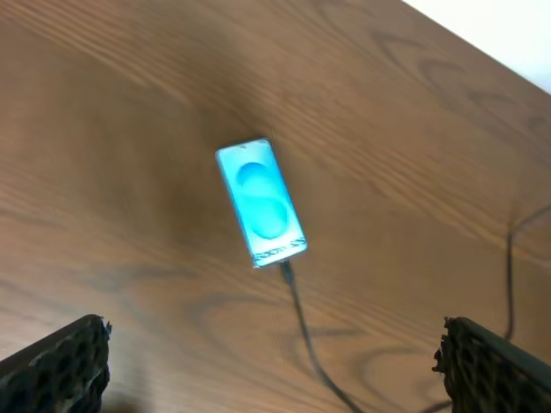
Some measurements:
camera depth of the spot at (201, 360):
0.383 meters
viewer distance to the spot at (220, 259):
0.414 meters
distant one of the spot at (51, 325), the spot at (375, 355):
the spot at (375, 355)
the spot at (1, 286) camera depth:
0.337 meters
est. distance the spot at (191, 184) to the spot at (201, 360):
0.189 meters
point-to-point distance the spot at (96, 291)–the spot at (220, 259):
0.128 meters
the spot at (96, 291) z distance from camera:
0.364 meters
